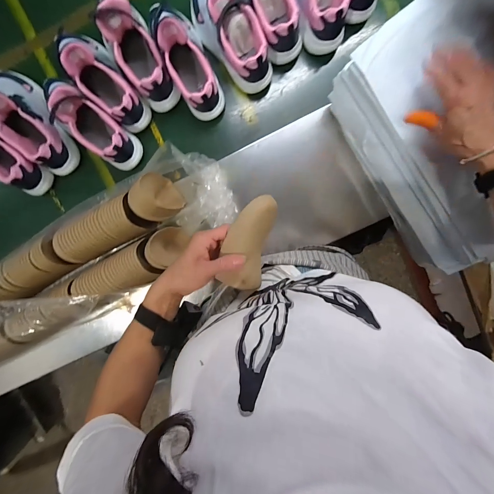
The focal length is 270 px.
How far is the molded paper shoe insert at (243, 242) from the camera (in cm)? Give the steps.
Edge pixels: (259, 196), (237, 289)
Real span across the line of sight ≈ 13.2 cm
Apparent span = sqrt((259 - 237)^2 + (289 - 196)^2) = 96 px
Depth = focal length * real span / apparent span = 270 * 13.2 / 96 = 37.1 cm
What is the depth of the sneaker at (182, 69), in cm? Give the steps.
Edge pixels: (159, 2), (212, 120)
Real span across the line of sight ≈ 24.4 cm
Apparent span = sqrt((212 - 159)^2 + (120 - 2)^2) = 129 px
Depth = focal length * real span / apparent span = 270 * 24.4 / 129 = 51.1 cm
